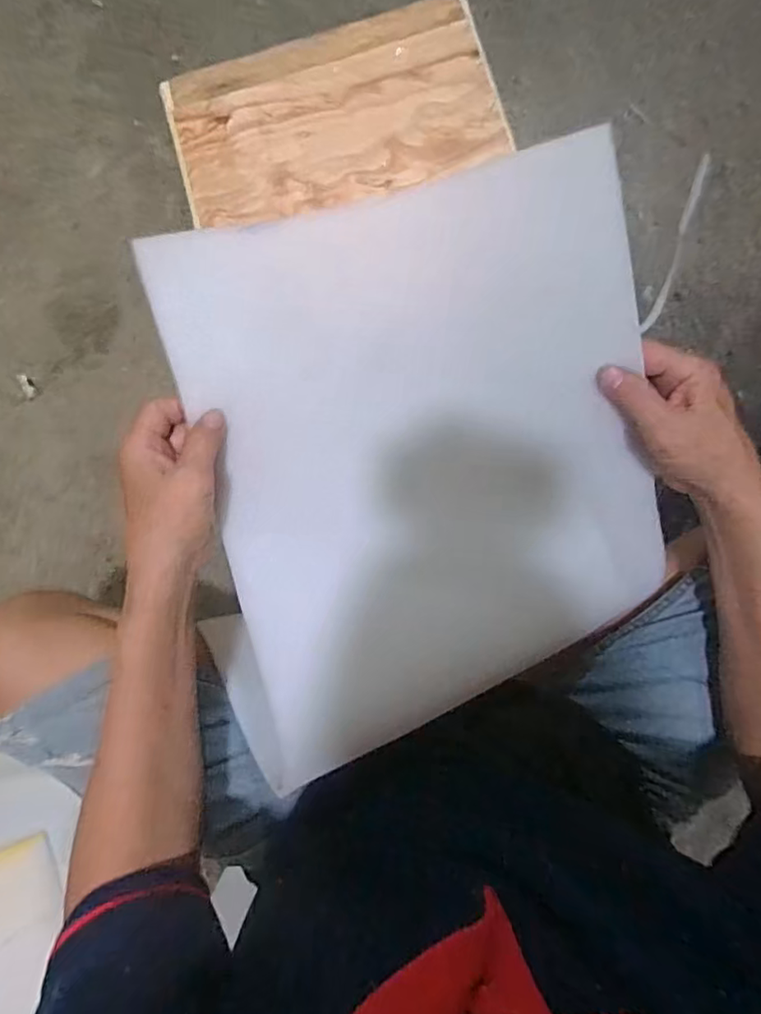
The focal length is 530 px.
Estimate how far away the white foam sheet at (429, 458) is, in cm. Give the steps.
Endpoints: (177, 233), (300, 792)
Actual size ≈ 43.1 cm
Size in the image = sqrt((300 - 177)^2 + (792 - 233)^2) = 572 px
Distance from the camera = focal length * actual size / size in the image = 530 * 43.1 / 572 = 39.9 cm
